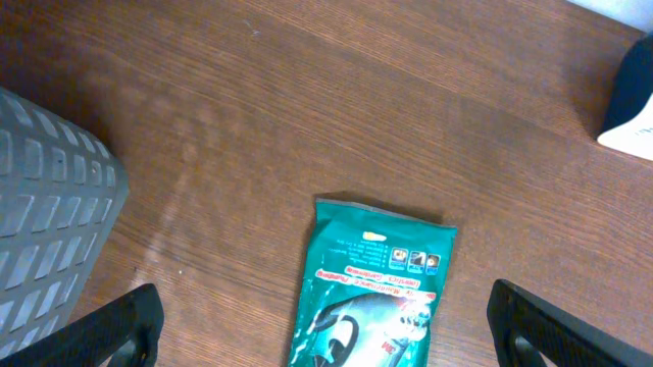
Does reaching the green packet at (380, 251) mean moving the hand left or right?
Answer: right
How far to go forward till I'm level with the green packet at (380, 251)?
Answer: approx. 7.2 inches
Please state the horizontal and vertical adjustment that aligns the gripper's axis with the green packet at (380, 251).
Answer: right 2.0 inches, down 4.8 inches
